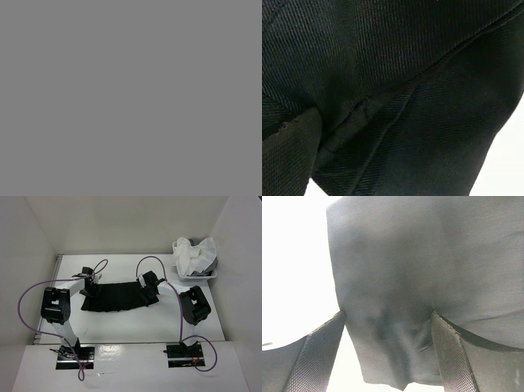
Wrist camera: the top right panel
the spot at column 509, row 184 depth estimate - 7.7 in.
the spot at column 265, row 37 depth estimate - 5.2 in.
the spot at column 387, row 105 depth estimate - 5.8 in.
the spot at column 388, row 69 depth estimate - 5.4 in.
